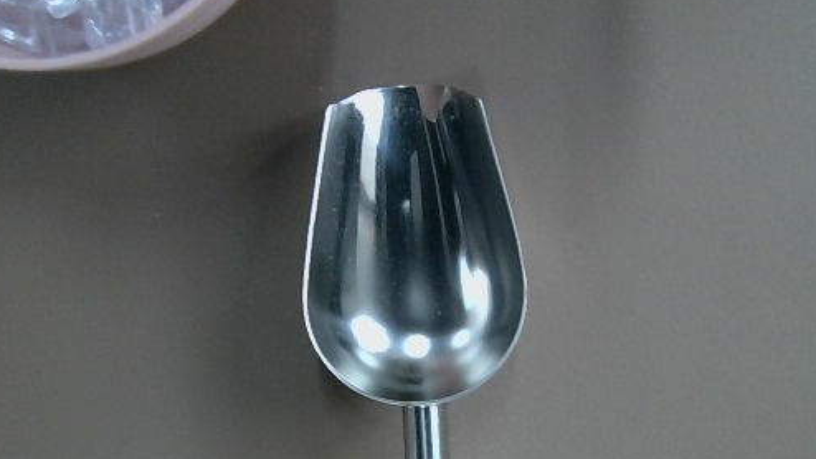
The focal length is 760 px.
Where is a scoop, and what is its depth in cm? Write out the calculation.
Position in the image: (415, 284)
Edge pixels: (317, 351), (511, 351)
Span in pixels = 511 - 317 = 194 px
Actual span ≈ 8.6 cm
Distance = focal length · actual span / span in pixels = 760 · 8.6 / 194 = 33.7 cm
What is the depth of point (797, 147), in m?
0.36
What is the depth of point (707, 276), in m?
0.37
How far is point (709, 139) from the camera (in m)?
0.36
